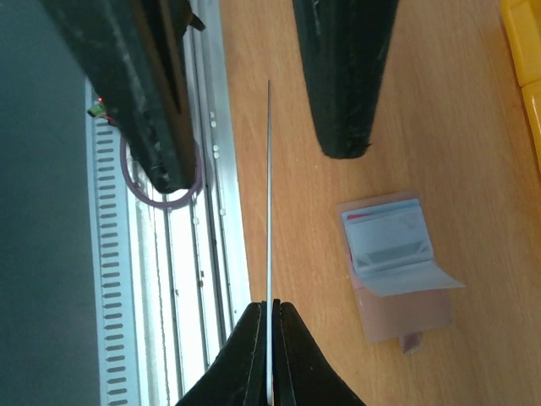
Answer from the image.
**Question:** Find the distance between the point at (181,116) and the camera. Answer in mm. Digits only.
**Answer:** 62

**Question:** Need depth of the point at (435,386) from the camera. Answer in mm. Digits only.
**Answer:** 370

**Question:** Relative to the camera, is the point at (177,87) nearer than the point at (379,387)? Yes or no?
**Answer:** yes

**Question:** Which is nearer to us in this shot, the point at (105,217) or the point at (279,309)?
**Answer:** point at (279,309)

**Question:** Distance from the point at (177,87) to the point at (279,309), in mm? Digits only.
**Answer:** 56

**Question:** Distance of the point at (133,357) relative to the point at (181,116), in mm? Digits only.
**Answer:** 367

